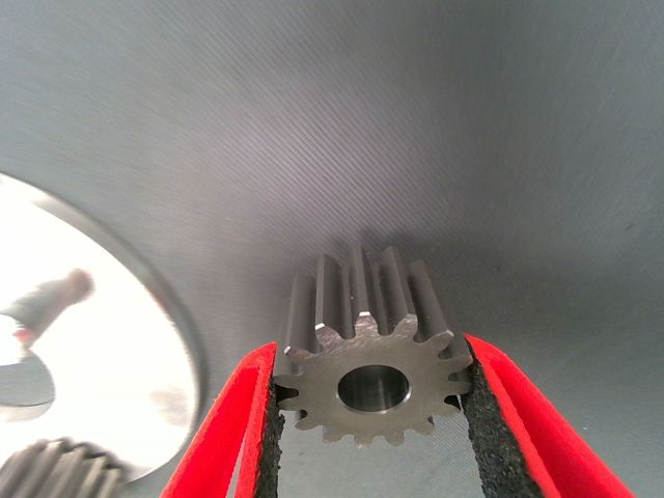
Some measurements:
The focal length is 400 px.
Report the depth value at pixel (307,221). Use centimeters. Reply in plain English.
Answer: Pixel (307,221) appears at a camera distance of 10.6cm.
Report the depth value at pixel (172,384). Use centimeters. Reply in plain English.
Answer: Pixel (172,384) appears at a camera distance of 12.8cm.
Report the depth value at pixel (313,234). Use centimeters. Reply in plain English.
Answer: Pixel (313,234) appears at a camera distance of 10.8cm.
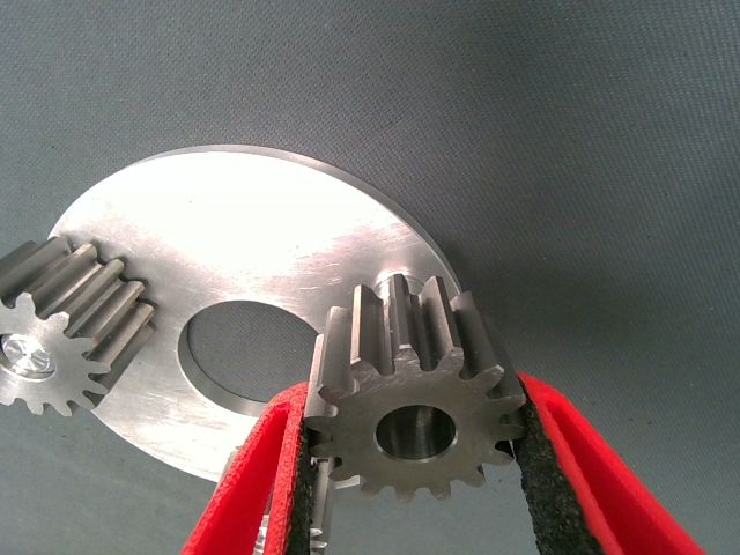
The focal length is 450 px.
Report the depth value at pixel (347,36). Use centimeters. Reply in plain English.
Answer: Pixel (347,36) appears at a camera distance of 10.3cm.
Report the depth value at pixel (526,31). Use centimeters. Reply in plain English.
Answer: Pixel (526,31) appears at a camera distance of 10.1cm.
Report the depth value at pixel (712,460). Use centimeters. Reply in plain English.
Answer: Pixel (712,460) appears at a camera distance of 17.0cm.
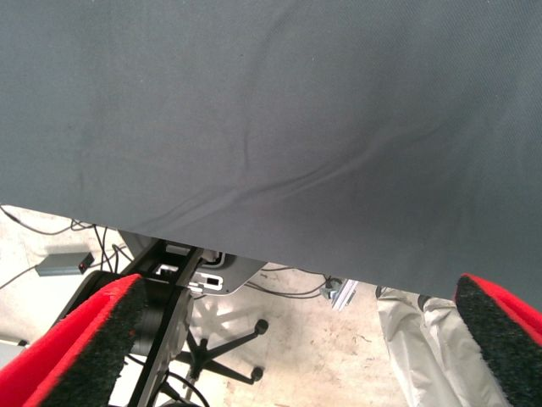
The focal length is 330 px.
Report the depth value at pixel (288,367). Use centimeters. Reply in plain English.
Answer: Pixel (288,367) appears at a camera distance of 180.2cm.
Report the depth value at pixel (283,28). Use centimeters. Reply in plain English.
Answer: Pixel (283,28) appears at a camera distance of 18.6cm.
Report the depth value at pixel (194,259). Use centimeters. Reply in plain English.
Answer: Pixel (194,259) appears at a camera distance of 78.5cm.
